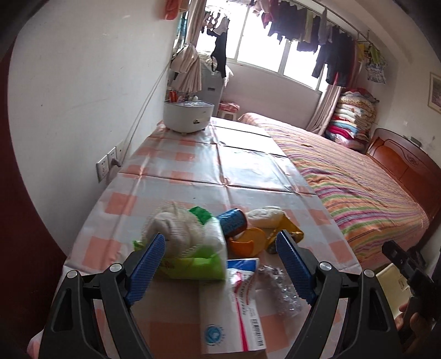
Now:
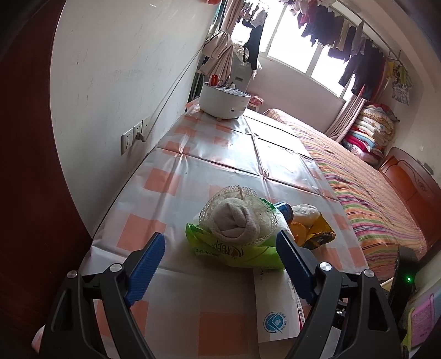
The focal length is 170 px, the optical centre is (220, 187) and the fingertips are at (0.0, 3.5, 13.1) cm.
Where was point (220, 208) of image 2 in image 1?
[150, 223]
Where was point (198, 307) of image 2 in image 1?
[147, 317]
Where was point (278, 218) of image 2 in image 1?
[209, 228]
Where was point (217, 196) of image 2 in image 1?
[156, 212]
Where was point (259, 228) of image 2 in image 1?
[187, 240]
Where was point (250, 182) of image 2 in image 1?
[208, 193]
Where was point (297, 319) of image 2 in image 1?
[237, 333]
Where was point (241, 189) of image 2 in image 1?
[174, 203]
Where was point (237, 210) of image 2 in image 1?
[162, 224]
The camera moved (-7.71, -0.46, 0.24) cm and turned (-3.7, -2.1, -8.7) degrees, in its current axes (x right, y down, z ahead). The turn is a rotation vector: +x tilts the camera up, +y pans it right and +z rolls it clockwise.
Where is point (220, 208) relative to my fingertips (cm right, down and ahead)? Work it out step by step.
Same point in image 1: (150, 223)
Lens distortion: too large to triangulate
Depth ≈ 17.9 cm
Right of the camera = (x - centre x) * depth / focal length = (220 - 220) * 17.9 / 170 = 0.0 cm
Down from the camera = (y - centre y) * depth / focal length = (208 - 187) * 17.9 / 170 = 2.2 cm
Offset = (right, down, depth) - fingertips = (0.0, 2.2, 17.9) - (0.0, 3.5, 13.1) = (0.0, -1.3, 4.8) cm
Between the fingers? no
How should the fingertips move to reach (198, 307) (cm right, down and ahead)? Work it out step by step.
Same point in image 1: (147, 317)
Lens distortion: too large to triangulate
Depth ≈ 15.3 cm
Right of the camera ≈ -2.5 cm
Down from the camera ≈ 13.3 cm
Offset = (right, down, depth) - fingertips = (-2.5, 13.3, 15.3) - (0.0, 3.5, 13.1) = (-2.5, 9.8, 2.2) cm
Between the fingers? no
